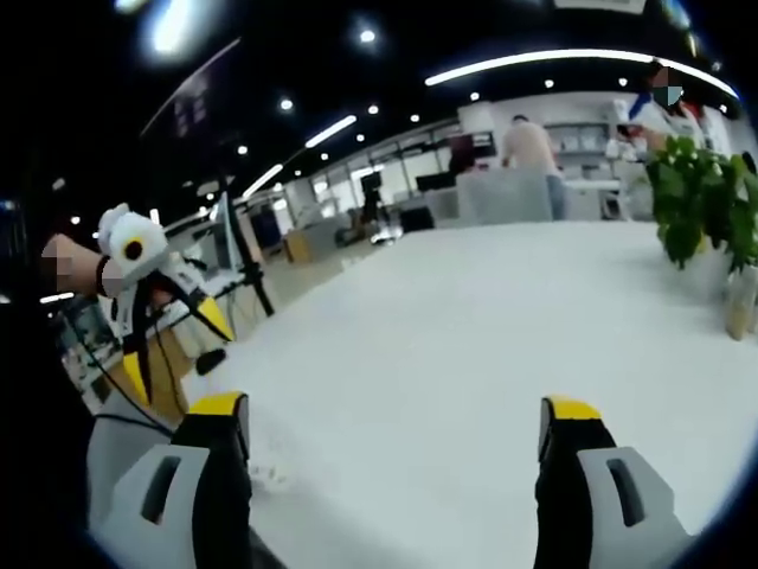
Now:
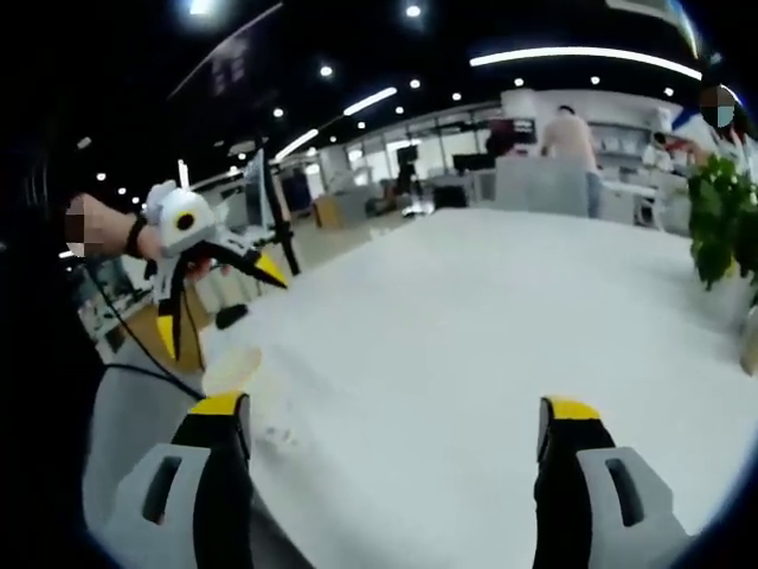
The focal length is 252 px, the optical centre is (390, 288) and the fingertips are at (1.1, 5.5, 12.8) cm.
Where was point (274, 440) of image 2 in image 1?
[260, 478]
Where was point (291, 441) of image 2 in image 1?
[279, 478]
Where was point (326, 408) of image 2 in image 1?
[309, 443]
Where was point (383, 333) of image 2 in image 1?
[358, 363]
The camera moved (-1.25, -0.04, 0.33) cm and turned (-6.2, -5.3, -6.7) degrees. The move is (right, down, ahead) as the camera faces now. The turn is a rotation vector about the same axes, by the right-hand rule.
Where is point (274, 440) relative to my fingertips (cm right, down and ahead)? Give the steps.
Match in image 1: (260, 478)
Lens distortion: too large to triangulate
Depth ≈ 20.0 cm
Right of the camera ≈ -11.7 cm
Down from the camera ≈ 15.3 cm
Offset = (right, down, depth) − fingertips = (-11.7, 15.3, 20.0) − (1.1, 5.5, 12.8) = (-12.8, 9.8, 7.2) cm
Would the fingertips close on that exact spot? no
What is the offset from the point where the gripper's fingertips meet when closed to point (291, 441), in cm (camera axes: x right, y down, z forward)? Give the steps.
Match in image 1: (279, 478)
Lens distortion: too large to triangulate
Depth ≈ 22.8 cm
Right of the camera ≈ -11.0 cm
Down from the camera ≈ 17.2 cm
Offset = (right, down, depth) − fingertips = (-11.0, 17.2, 22.8) − (1.1, 5.5, 12.8) = (-12.1, 11.7, 10.0) cm
Would the fingertips close on that exact spot? no
